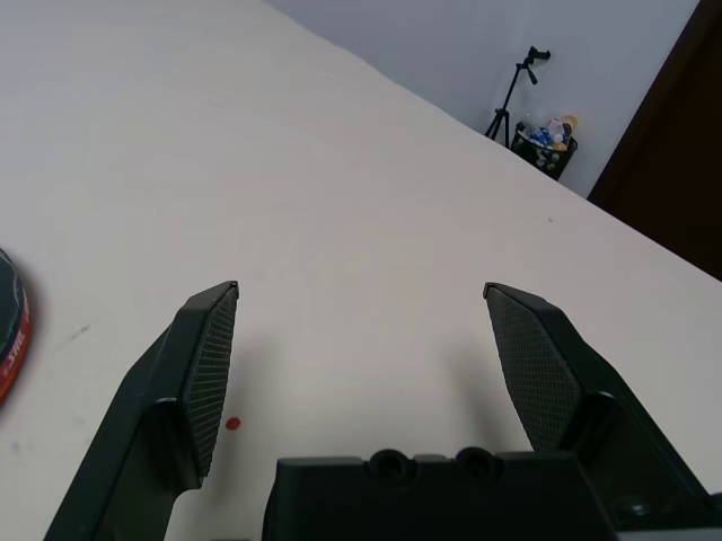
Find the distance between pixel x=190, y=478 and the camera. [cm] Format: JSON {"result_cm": 8.8}
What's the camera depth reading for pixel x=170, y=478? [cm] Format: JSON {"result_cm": 8.4}
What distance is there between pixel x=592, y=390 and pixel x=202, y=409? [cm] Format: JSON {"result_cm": 7.7}
